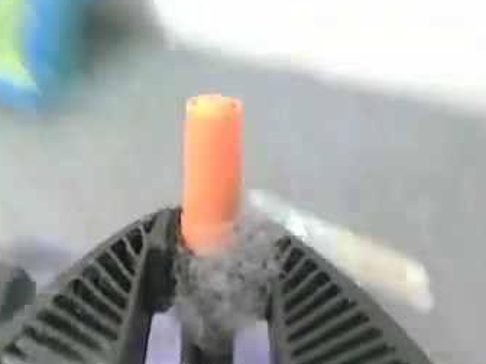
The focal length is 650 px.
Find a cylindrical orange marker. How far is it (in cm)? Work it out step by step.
Position in the image: (213, 152)
Edge pixels: (210, 253), (214, 95)
Span in the image = √((214 − 210)² + (253 − 95)²) = 158 px
Physical span ≈ 2.9 cm
Depth = focal length × physical span ÷ span in the image = 650 × 2.9 ÷ 158 = 11.9 cm
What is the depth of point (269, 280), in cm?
11.4
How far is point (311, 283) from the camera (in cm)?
10.9
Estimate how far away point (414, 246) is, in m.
0.447
